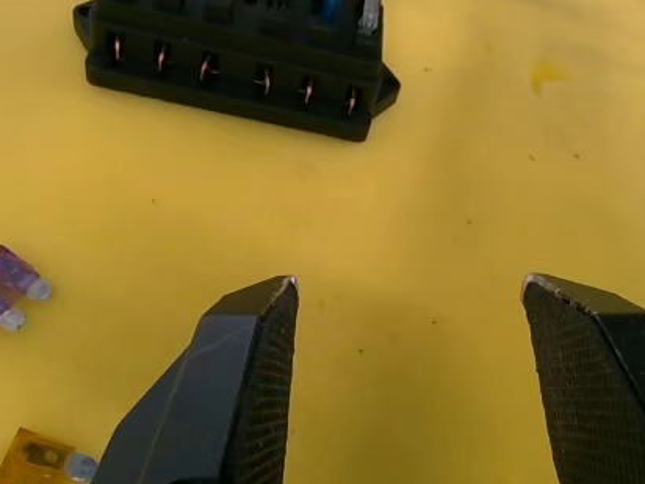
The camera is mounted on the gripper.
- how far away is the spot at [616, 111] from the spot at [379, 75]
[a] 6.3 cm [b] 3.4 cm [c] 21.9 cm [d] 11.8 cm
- d
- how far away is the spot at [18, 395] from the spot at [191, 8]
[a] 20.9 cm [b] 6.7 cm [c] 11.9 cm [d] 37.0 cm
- c
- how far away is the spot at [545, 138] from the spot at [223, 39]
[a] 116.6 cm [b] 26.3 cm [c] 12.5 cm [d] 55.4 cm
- c
